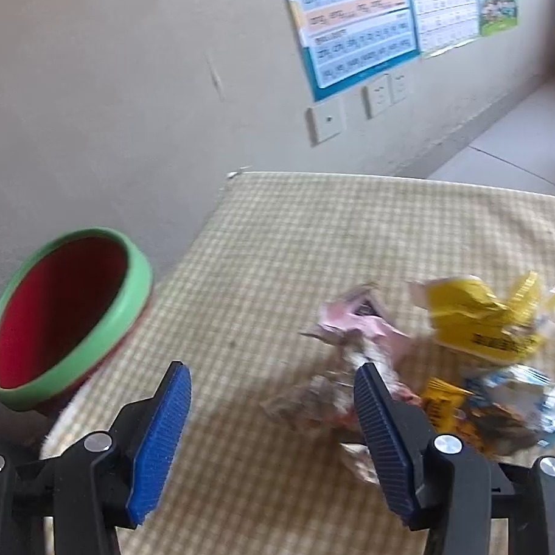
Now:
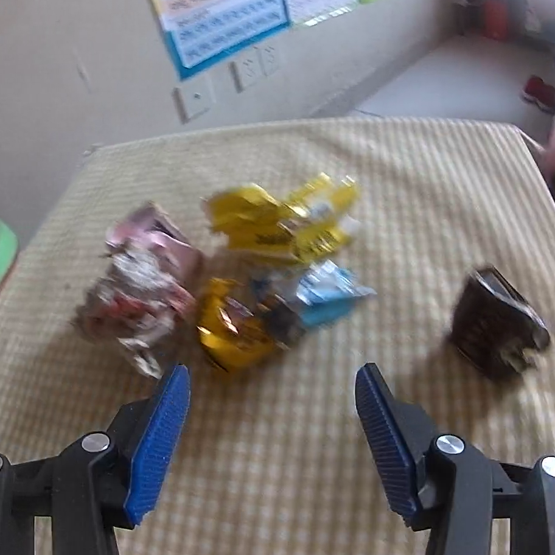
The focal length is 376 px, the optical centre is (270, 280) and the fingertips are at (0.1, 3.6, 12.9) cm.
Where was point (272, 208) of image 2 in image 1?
[497, 310]
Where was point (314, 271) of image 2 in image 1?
[548, 395]
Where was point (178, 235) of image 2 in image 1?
[387, 318]
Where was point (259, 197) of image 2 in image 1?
[483, 294]
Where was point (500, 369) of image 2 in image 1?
out of view
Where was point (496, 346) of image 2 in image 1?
out of view
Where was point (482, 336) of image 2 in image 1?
out of view
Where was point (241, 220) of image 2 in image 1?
[463, 317]
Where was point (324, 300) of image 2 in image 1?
out of view
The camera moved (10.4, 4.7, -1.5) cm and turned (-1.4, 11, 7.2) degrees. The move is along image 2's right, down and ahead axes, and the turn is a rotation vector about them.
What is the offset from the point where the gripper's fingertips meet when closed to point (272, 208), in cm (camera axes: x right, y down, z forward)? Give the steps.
Match in image 1: (497, 310)
Lens distortion: too large to triangulate
Depth ≈ 24.6 cm
Right of the camera = (x − centre x) × depth / focal length = (272 − 270) × 24.6 / 376 = 0.1 cm
Down from the camera = (y − centre y) × depth / focal length = (208 − 280) × 24.6 / 376 = -4.7 cm
Offset = (right, down, depth) − fingertips = (0.1, -4.7, 24.6) − (0.1, 3.6, 12.9) = (0.0, -8.3, 11.7) cm
Between the fingers? no
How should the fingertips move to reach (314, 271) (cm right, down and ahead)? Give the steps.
Match in image 1: (548, 395)
Lens distortion: too large to triangulate
Depth ≈ 20.0 cm
Right of the camera = (x − centre x) × depth / focal length = (314 − 270) × 20.0 / 376 = 2.3 cm
Down from the camera = (y − centre y) × depth / focal length = (271 − 280) × 20.0 / 376 = -0.5 cm
Offset = (right, down, depth) − fingertips = (2.3, -0.5, 20.0) − (0.1, 3.6, 12.9) = (2.2, -4.1, 7.1) cm
Between the fingers? no
